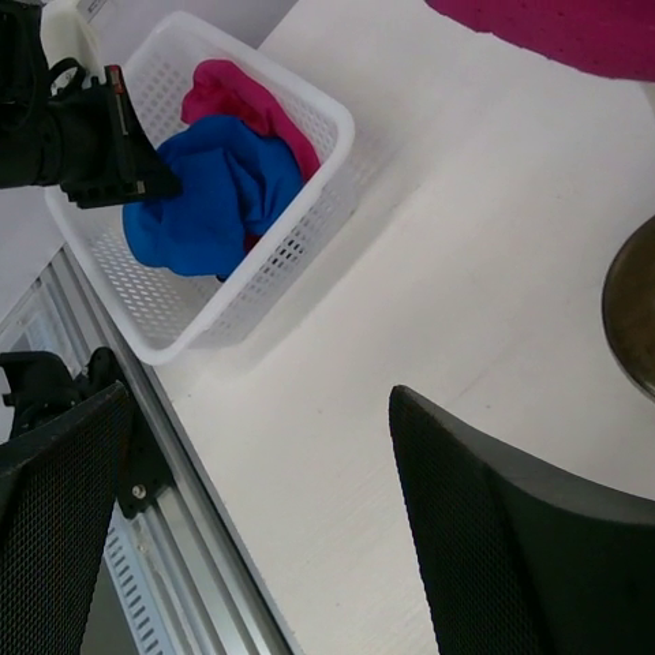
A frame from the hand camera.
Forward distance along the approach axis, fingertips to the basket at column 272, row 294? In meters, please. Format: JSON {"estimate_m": 0.262}
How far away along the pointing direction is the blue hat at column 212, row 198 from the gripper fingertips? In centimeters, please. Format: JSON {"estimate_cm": 32.2}
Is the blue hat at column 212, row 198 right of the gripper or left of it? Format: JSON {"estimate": "left"}
